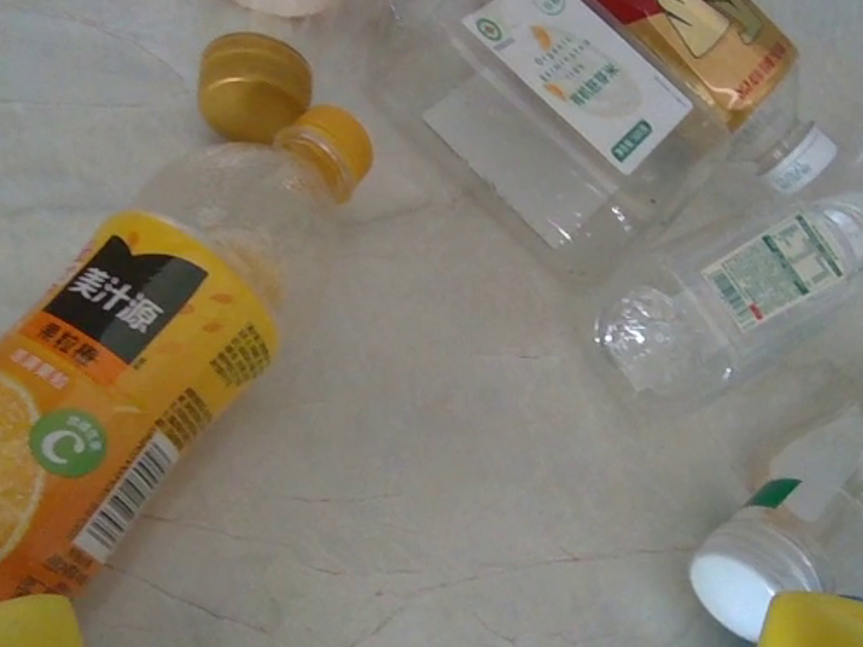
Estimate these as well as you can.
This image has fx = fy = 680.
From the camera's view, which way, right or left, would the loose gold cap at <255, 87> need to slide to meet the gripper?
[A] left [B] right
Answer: [B] right
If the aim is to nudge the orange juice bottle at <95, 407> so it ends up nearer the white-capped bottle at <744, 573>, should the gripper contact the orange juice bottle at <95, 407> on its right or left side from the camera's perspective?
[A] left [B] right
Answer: [A] left
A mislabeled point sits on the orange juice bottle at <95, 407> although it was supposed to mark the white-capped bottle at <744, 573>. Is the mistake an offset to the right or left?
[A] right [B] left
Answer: [B] left
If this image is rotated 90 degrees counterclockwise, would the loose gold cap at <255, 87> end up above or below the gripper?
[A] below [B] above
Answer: [A] below
